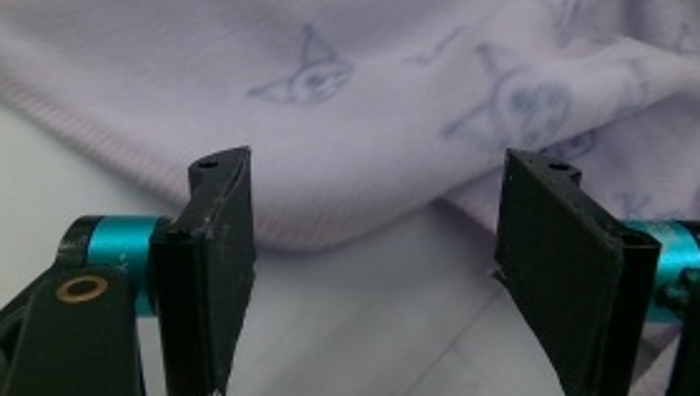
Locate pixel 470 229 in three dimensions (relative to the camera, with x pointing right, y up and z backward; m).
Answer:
(0.031, -0.008, -0.142)

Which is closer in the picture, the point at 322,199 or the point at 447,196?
the point at 322,199

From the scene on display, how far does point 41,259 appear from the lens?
12.2cm

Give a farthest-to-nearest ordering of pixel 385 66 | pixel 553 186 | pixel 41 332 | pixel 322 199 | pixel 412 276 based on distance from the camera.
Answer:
pixel 385 66 > pixel 412 276 > pixel 322 199 > pixel 553 186 > pixel 41 332

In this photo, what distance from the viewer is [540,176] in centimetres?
9.2

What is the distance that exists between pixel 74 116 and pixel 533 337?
12.5cm

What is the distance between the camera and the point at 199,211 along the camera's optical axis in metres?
0.08

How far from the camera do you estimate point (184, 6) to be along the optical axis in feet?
0.49

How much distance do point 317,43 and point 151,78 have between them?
4.8 centimetres

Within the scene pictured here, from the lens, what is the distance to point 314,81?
154 mm

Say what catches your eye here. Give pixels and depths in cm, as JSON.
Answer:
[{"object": "lilac cloth", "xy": [395, 53], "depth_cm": 16.2}]

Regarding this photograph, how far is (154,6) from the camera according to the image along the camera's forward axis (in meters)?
0.15

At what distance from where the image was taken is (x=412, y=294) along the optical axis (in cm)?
13.5

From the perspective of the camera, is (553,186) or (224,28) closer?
(553,186)

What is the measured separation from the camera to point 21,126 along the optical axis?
0.14 meters

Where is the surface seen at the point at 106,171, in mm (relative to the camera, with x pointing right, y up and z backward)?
(-59, 6, -128)

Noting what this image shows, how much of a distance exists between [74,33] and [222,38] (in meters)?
0.04
